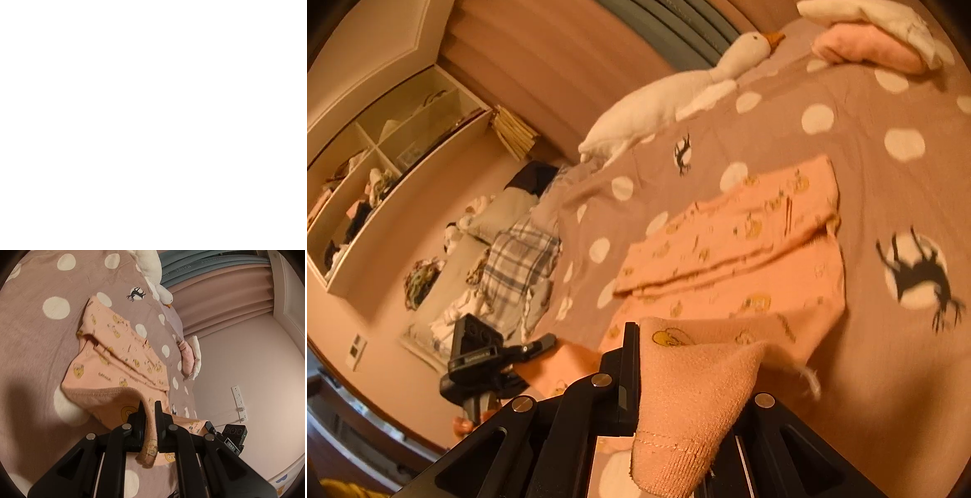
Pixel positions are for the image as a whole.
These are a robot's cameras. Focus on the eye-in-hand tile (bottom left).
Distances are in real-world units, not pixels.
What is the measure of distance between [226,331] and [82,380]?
185.0 centimetres

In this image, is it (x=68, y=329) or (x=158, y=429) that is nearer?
(x=158, y=429)

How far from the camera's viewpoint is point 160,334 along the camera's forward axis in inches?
22.39

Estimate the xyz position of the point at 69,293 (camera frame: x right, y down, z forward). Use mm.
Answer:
(-211, -204, 181)

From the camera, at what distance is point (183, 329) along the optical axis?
1530mm

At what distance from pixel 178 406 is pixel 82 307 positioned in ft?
1.822

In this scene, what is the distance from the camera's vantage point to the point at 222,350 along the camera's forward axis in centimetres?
135.7

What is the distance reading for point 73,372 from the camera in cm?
16.1

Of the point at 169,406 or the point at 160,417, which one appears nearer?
the point at 160,417

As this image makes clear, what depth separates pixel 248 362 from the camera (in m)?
1.076

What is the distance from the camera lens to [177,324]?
105.9cm

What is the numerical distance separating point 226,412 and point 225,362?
62.3cm

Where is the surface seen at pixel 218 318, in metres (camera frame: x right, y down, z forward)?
(0.914, -0.790, 1.310)

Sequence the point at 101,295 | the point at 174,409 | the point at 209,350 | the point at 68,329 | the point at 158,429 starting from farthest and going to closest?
the point at 209,350, the point at 174,409, the point at 101,295, the point at 68,329, the point at 158,429

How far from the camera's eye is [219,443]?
56 millimetres

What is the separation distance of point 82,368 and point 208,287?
57.58 inches

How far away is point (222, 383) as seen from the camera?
3.942 feet
